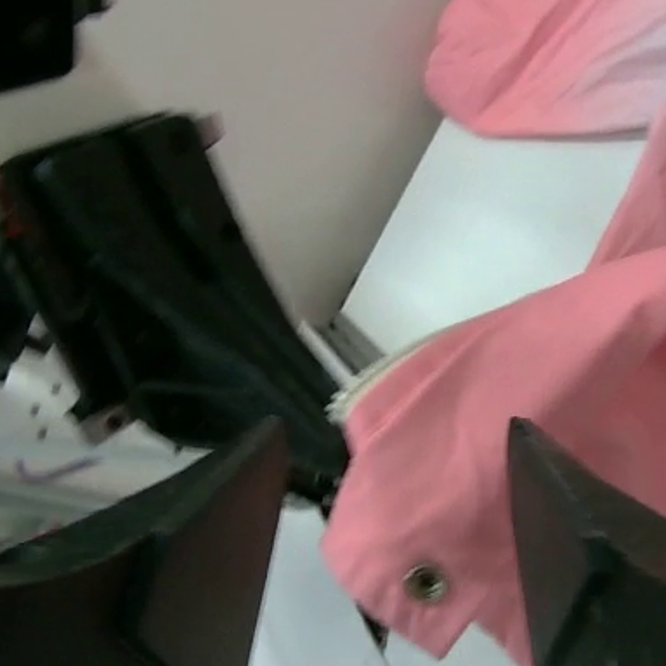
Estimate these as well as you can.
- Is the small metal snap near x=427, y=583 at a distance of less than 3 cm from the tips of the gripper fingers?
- No.
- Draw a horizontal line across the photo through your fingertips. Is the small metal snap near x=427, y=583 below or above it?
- Below.
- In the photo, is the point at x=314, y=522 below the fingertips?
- Yes.
